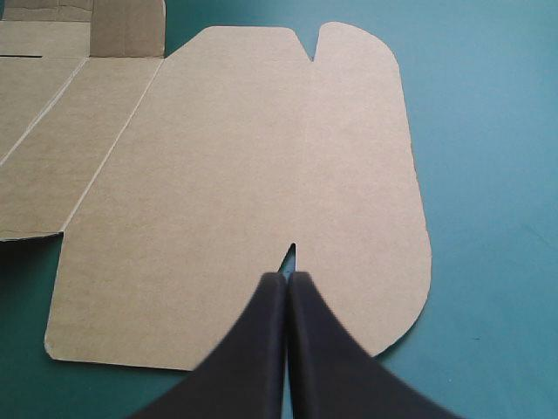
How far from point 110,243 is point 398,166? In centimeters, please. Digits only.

23.4

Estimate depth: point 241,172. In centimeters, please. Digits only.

35.5

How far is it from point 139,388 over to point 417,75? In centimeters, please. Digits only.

40.6

